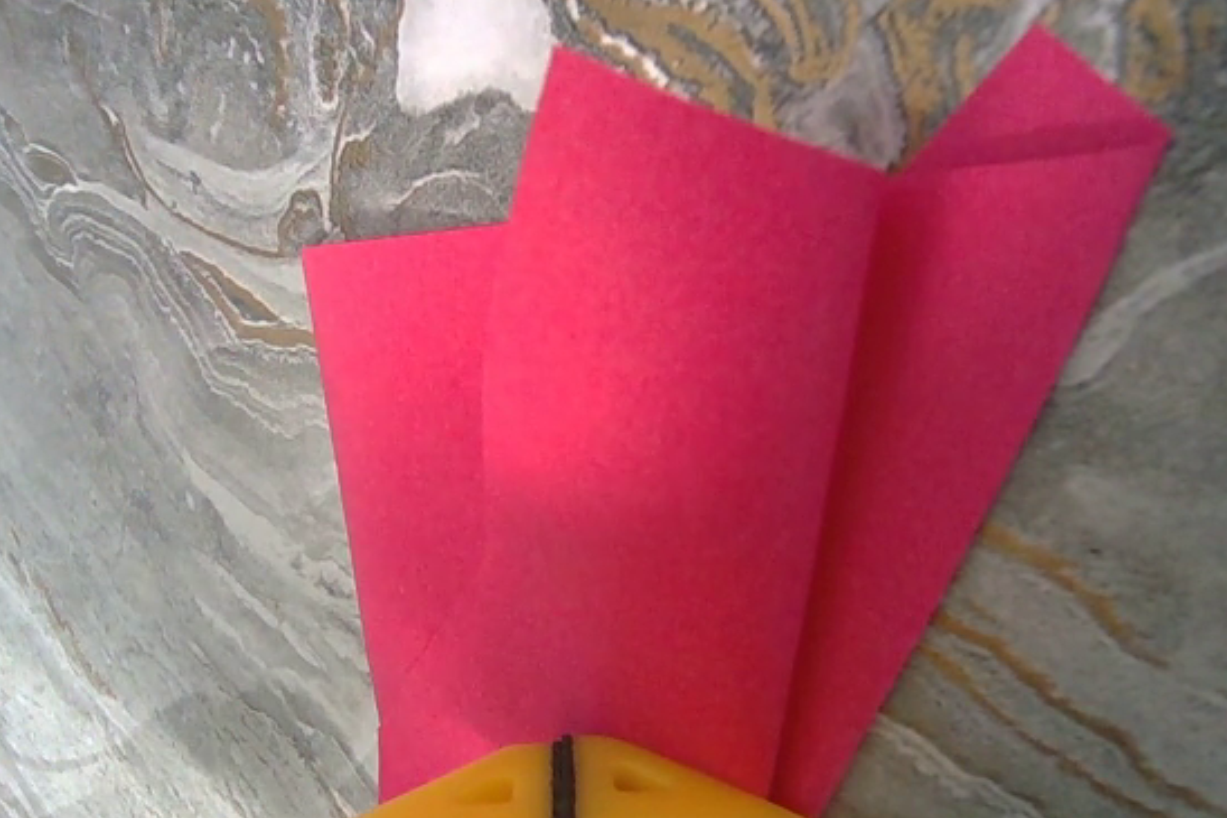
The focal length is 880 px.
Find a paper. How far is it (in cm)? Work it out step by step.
Position in the image: (594, 404)
Endpoints: (731, 120), (756, 789)
Apparent span = sqrt((756 - 731)^2 + (789 - 120)^2) = 669 px
Real span ≈ 5.6 cm
Distance from the camera = focal length * real span / apparent span = 880 * 5.6 / 669 = 7.4 cm
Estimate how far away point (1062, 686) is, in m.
0.061
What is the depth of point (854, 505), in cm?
6.5
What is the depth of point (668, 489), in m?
0.074
